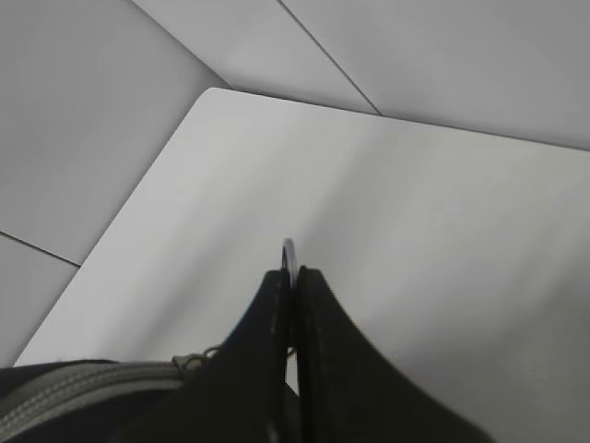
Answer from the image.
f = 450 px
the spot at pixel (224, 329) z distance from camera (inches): 14.5
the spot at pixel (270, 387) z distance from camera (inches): 2.7
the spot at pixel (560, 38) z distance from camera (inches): 7.1
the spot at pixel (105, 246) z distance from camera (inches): 25.9
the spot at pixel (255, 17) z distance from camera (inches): 14.2
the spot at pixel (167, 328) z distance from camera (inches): 16.9
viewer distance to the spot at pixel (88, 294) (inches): 24.1
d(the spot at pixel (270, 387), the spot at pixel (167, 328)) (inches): 15.4
